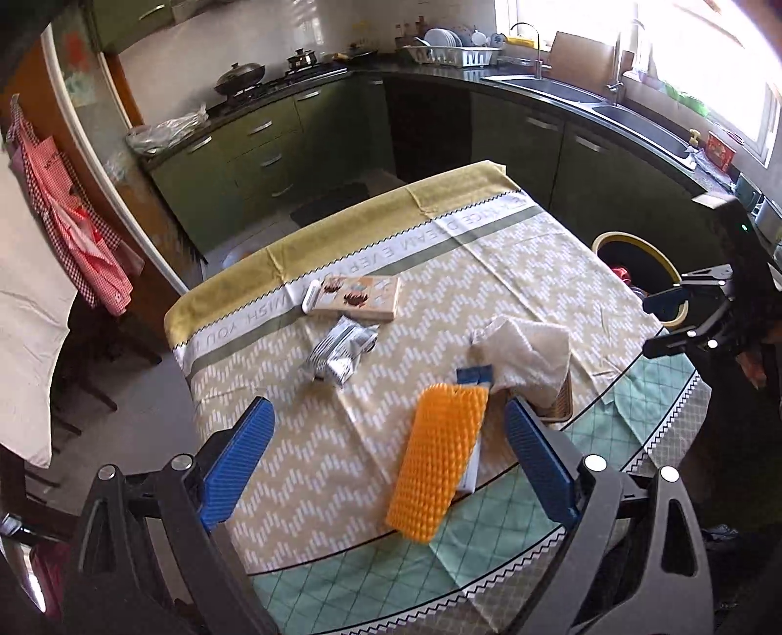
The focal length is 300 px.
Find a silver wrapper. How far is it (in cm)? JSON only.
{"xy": [335, 355], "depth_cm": 30.3}
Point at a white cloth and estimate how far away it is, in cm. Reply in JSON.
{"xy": [528, 355], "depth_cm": 25.8}
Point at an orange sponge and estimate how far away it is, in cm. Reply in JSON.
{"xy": [449, 415], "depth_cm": 23.3}
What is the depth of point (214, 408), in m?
0.32
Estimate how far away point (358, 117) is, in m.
1.52
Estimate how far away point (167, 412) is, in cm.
109.6
